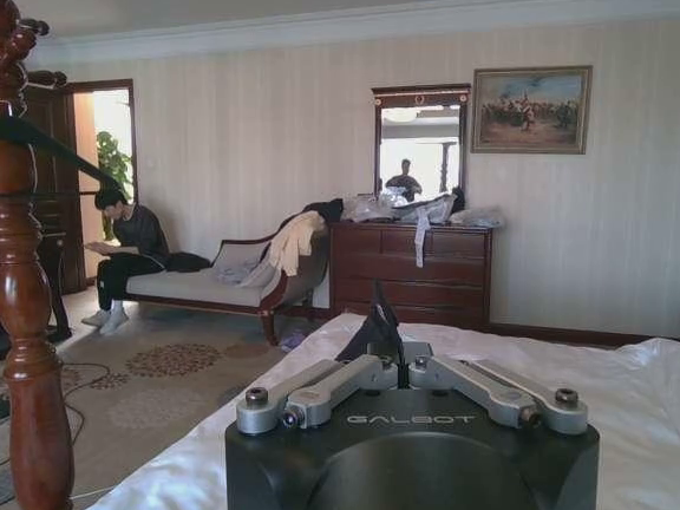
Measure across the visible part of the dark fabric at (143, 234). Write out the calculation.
Actual size ≈ 31.1 cm
Edges: (137, 247), (153, 213)
Apparent size = sqrt((153 - 137)^2 + (247 - 213)^2) = 38 px
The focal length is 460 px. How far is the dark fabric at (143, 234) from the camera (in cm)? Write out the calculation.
Distance = focal length * actual size / apparent size = 460 * 31.1 / 38 = 376.5 cm
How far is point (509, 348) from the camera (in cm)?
156.4
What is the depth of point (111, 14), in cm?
374.5
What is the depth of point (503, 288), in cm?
360.7
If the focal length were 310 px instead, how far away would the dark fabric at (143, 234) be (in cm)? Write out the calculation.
Distance = focal length * actual size / apparent size = 310 * 31.1 / 38 = 253.7 cm
